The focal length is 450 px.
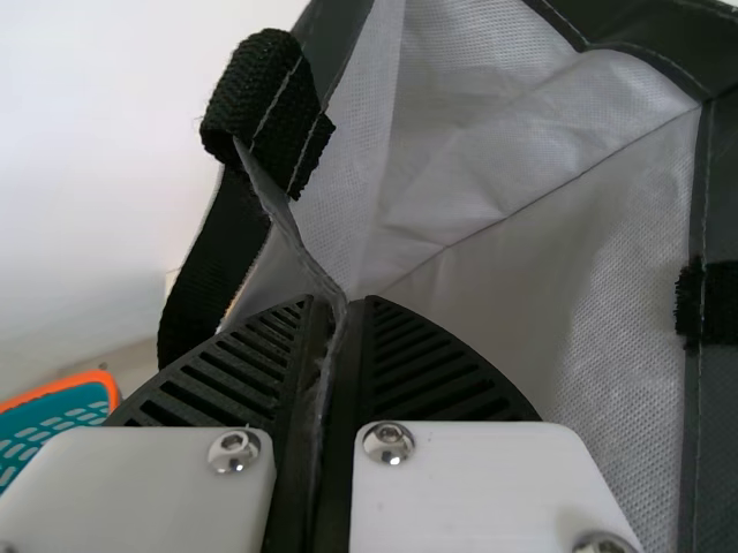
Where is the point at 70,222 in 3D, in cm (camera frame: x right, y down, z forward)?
(-32.5, -5.1, 48.5)

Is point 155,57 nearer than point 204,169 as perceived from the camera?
Yes

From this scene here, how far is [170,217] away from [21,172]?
0.457 ft

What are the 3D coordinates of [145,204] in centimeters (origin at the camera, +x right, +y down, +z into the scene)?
(-24.2, -7.1, 48.5)

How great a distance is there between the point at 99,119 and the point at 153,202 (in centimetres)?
11.1

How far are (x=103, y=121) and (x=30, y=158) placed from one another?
8.4 cm

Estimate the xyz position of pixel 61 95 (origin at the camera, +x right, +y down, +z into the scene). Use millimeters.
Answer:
(-254, -145, 368)

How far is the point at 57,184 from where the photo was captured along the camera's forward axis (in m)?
0.441

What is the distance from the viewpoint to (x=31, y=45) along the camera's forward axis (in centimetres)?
33.3

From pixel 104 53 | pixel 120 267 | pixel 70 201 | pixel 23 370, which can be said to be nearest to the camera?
pixel 104 53

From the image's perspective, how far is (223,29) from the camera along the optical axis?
13.79 inches

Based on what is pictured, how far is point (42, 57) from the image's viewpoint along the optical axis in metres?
0.341

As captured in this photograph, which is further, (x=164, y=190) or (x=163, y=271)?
(x=163, y=271)

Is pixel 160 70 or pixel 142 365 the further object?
pixel 142 365

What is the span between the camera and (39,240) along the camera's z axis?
0.497m

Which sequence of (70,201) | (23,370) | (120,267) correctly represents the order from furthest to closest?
(23,370) > (120,267) > (70,201)

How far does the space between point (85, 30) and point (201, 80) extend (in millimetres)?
86

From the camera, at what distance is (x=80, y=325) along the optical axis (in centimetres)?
65.2

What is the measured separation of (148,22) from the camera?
1.101 ft

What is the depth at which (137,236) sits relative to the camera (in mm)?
525

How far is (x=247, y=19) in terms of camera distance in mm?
347

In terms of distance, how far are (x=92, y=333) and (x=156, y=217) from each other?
294 mm

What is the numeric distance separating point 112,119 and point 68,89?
0.126 feet
